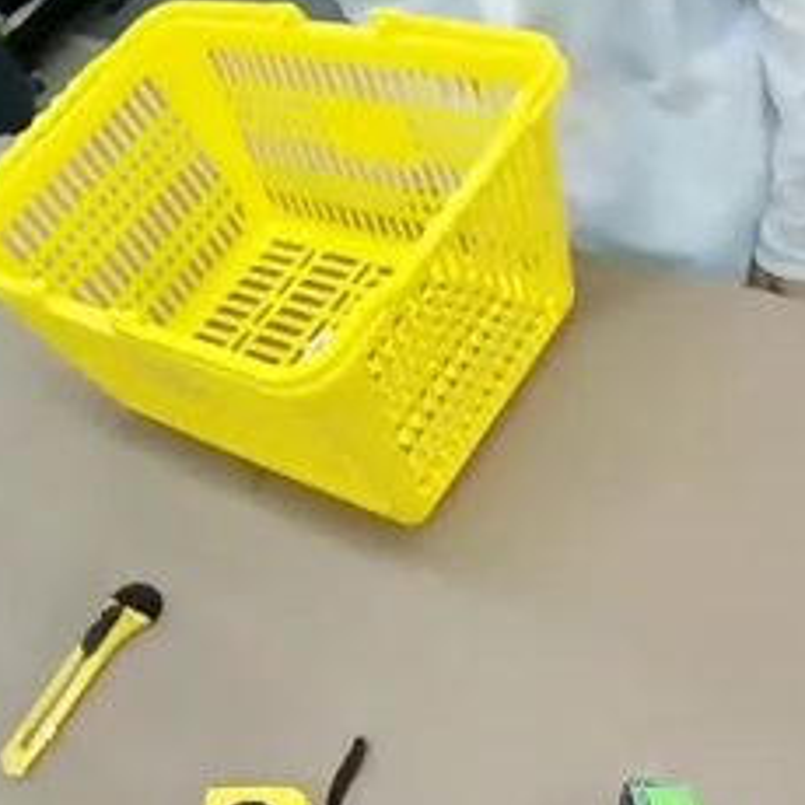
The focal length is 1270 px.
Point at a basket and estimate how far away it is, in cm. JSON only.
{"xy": [281, 225], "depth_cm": 94.8}
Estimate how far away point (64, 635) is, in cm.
81.0
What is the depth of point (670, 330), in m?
0.750
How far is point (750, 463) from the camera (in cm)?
67.0
